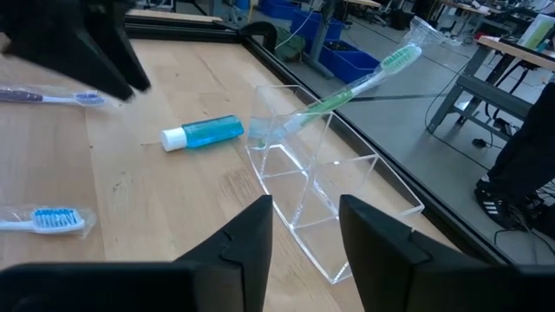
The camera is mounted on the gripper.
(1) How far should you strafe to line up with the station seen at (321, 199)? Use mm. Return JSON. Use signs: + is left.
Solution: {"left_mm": -34}
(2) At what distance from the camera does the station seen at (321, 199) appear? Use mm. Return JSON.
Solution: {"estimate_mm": 295}
